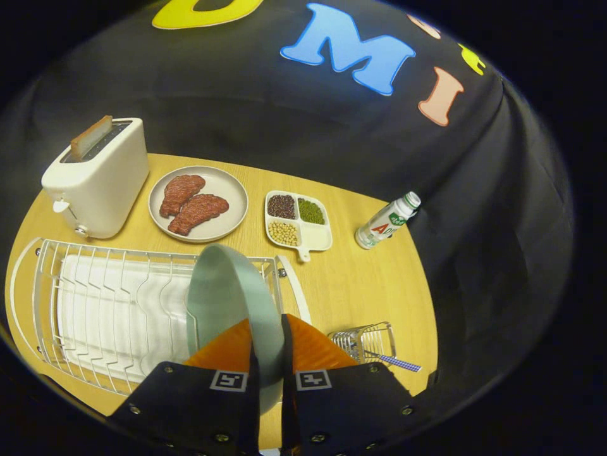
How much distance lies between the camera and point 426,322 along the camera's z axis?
0.465 metres

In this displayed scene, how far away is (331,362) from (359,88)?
2.114 ft

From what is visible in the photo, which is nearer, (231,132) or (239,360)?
(239,360)

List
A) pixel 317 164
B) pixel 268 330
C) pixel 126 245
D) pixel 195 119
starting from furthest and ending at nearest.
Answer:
pixel 317 164 → pixel 195 119 → pixel 126 245 → pixel 268 330

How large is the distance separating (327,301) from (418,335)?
31.6 centimetres

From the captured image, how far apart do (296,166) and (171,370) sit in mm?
689

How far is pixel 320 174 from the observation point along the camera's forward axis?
71.8cm

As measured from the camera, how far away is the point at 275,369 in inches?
3.26

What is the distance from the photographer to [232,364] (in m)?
0.072

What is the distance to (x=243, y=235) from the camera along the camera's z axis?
399 mm

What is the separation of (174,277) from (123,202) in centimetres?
19.1

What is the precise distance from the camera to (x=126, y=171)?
253mm

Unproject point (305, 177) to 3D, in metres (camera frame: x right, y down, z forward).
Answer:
(0.009, -0.206, 0.721)

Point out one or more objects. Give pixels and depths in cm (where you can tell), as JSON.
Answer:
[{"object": "small wire basket", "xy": [367, 341]}, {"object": "pale green plate", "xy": [228, 294]}, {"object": "white wire dish rack", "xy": [105, 304]}, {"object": "white toaster", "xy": [98, 180]}, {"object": "small bottle", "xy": [388, 220], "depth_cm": 44.0}]

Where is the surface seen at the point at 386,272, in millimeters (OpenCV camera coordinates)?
(225, 130, 512)

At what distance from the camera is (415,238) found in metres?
0.938

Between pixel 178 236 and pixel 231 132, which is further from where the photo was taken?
pixel 231 132

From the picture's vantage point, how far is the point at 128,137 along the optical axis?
0.723 feet
